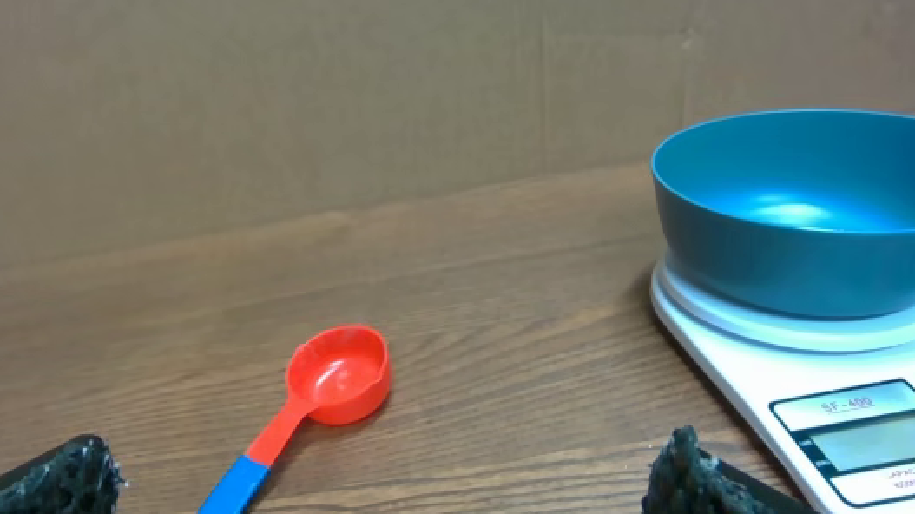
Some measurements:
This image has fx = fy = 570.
How far to the side of the end effector does the blue bowl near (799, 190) lie? Use centimeters. Right 27.1 cm.
Can you tell me the distance from the gripper's fingers to the scoop near (341, 370)? Use centimeters. 26.2 cm.
is the white scale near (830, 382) left of the jaws
Write 1 for yes and 0 for no. 0
